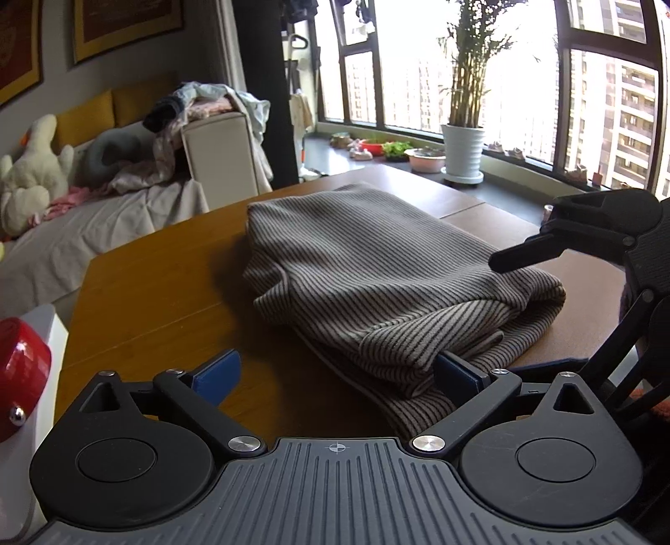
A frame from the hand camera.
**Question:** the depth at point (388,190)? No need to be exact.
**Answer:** 0.5 m

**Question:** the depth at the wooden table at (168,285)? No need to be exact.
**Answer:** 0.3 m

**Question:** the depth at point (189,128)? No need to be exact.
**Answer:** 0.9 m

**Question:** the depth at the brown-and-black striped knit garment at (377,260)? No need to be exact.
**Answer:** 0.3 m

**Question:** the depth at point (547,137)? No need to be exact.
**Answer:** 1.6 m

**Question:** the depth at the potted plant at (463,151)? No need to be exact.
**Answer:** 1.8 m

